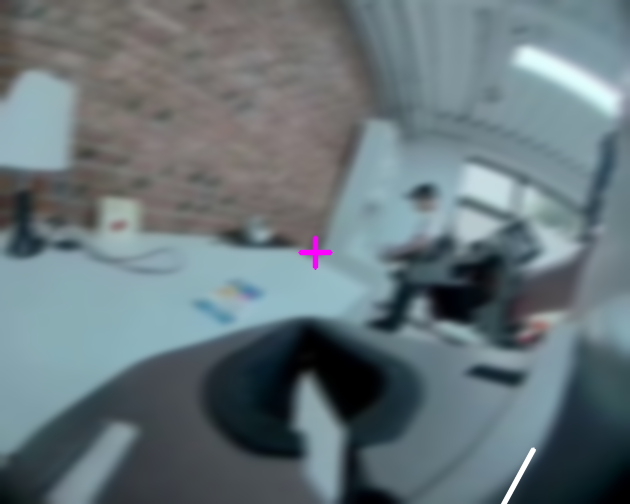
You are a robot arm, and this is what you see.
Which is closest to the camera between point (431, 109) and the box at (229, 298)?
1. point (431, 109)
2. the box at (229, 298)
2. the box at (229, 298)

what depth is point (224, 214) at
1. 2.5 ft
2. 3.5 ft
1. 2.5 ft

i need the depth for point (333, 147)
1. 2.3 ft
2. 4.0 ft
2. 4.0 ft

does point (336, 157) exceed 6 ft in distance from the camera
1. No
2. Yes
1. No

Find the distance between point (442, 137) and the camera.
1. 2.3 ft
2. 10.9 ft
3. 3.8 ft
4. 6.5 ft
4. 6.5 ft

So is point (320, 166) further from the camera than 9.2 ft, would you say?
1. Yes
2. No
2. No

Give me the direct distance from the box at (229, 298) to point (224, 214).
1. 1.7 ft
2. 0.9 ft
1. 1.7 ft

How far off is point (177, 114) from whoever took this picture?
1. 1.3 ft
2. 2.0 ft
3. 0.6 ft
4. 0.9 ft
1. 1.3 ft

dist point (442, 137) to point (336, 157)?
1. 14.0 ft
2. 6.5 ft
2. 6.5 ft

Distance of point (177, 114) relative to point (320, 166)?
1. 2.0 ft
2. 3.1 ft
2. 3.1 ft

